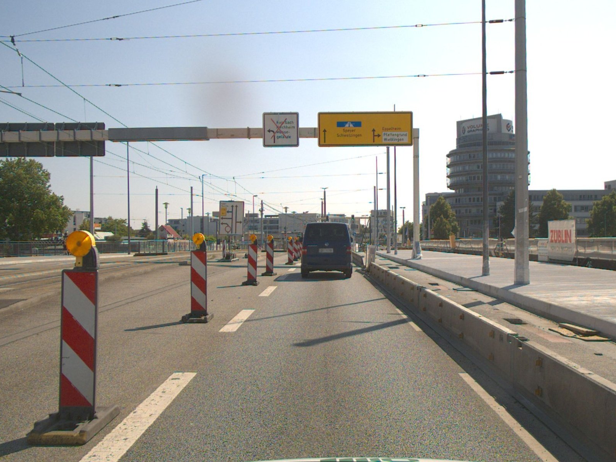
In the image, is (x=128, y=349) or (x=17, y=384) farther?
(x=128, y=349)

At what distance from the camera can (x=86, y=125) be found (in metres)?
39.7

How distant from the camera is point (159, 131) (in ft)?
127

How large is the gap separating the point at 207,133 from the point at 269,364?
32525 millimetres

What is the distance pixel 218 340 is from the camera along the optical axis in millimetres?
9099

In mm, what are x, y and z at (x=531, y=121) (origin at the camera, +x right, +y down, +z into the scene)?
(6031, -2800, 16472)

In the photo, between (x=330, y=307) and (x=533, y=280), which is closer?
(x=330, y=307)

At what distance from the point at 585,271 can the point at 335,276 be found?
8743 millimetres

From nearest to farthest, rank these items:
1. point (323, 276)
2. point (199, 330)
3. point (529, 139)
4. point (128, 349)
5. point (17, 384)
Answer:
point (17, 384)
point (128, 349)
point (199, 330)
point (529, 139)
point (323, 276)

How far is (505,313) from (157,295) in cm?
843

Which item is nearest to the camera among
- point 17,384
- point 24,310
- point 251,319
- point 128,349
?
point 17,384

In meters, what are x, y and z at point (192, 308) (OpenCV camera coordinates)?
(-2.36, 1.52, 12.90)

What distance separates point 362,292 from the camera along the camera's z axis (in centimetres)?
1665

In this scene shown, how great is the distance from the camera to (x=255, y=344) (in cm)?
863

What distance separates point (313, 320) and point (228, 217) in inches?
1089

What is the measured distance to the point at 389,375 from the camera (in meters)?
6.77

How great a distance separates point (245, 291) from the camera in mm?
16991

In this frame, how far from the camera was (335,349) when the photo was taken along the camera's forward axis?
27.0 ft

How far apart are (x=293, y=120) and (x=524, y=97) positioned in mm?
22584

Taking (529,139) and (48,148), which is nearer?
(529,139)

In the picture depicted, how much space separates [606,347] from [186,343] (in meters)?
5.99

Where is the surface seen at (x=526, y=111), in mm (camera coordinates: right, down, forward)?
(6008, -3144, 16814)

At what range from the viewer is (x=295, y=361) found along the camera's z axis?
24.6 feet
